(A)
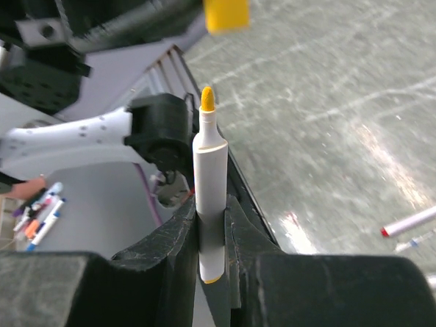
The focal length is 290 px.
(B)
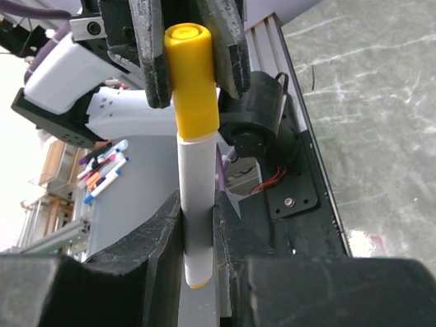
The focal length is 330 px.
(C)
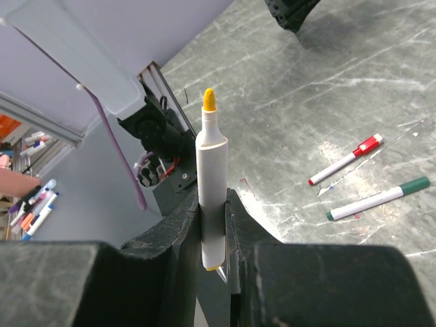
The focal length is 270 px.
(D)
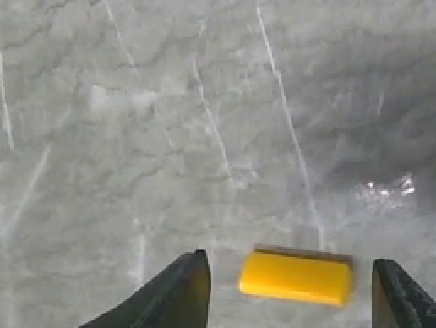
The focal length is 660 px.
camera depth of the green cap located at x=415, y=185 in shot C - 0.32 m.
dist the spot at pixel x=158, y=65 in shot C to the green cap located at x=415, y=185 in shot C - 0.63 m.
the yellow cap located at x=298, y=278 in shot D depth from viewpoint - 0.18 m.
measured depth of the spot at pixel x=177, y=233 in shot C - 0.08 m.
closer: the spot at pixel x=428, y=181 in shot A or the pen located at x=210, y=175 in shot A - The pen located at x=210, y=175 in shot A.
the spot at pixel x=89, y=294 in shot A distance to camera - 0.04 m.
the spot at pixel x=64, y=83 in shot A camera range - 0.24 m.
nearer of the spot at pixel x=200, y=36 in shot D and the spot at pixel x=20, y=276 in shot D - The spot at pixel x=200, y=36 in shot D.
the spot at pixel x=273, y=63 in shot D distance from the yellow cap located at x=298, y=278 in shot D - 0.06 m.
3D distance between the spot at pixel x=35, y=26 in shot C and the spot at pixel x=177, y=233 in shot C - 0.32 m.
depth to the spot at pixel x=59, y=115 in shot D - 0.21 m.
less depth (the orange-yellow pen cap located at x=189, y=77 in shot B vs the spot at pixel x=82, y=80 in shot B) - The orange-yellow pen cap located at x=189, y=77 in shot B.
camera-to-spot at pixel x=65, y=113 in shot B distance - 0.42 m.
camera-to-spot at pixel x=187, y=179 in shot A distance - 0.46 m.
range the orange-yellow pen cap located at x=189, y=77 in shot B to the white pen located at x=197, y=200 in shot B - 0.05 m.
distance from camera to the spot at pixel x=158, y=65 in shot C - 0.71 m.
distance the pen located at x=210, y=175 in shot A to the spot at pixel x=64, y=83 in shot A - 0.20 m.
